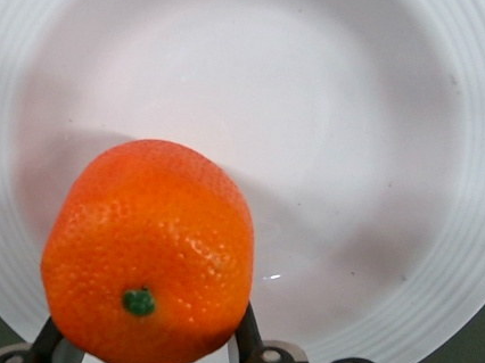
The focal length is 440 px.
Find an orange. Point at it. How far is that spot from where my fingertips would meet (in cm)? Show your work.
Where the fingertips would meet: at (155, 338), depth ≈ 16.4 cm
Orange: at (148, 258), depth ≈ 11.7 cm
Forward = object depth − fingertip depth = 11.7 − 16.4 = -4.7 cm
Right of the fingertips ≈ 0.1 cm
Down from the fingertips ≈ -3.9 cm
Distance = √(forward² + right² + down²) = √((-4.7)² + 0.1² + (-3.9)²) = 6.1 cm
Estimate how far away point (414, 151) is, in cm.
16.7
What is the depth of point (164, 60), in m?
0.167
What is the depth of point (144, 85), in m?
0.170
